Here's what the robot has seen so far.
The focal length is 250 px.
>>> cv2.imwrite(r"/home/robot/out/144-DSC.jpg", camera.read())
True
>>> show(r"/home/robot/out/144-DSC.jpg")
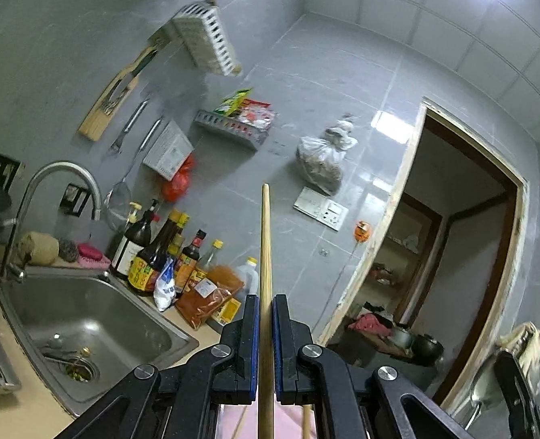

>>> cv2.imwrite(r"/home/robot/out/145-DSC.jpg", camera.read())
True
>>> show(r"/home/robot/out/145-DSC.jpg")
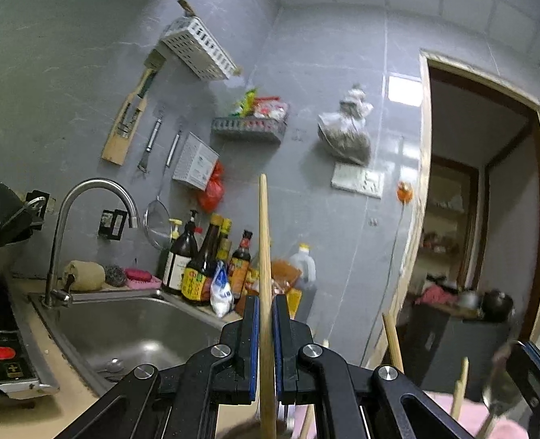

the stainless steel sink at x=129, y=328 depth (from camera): 51.4 centimeters
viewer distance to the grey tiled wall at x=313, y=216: 80.0 centimeters
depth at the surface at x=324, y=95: 87.2 centimeters
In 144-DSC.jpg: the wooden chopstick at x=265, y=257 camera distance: 14.2 centimeters
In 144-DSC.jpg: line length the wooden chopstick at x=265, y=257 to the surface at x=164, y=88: 71.1 centimeters
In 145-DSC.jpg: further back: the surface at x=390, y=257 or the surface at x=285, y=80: the surface at x=285, y=80
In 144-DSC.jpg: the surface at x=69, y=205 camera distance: 47.5 centimeters
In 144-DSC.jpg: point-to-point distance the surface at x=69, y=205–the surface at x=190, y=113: 51.9 centimeters
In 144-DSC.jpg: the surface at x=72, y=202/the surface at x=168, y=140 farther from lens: the surface at x=168, y=140
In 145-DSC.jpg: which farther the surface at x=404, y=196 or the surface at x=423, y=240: the surface at x=423, y=240
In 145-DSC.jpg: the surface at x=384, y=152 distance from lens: 76.2 centimeters
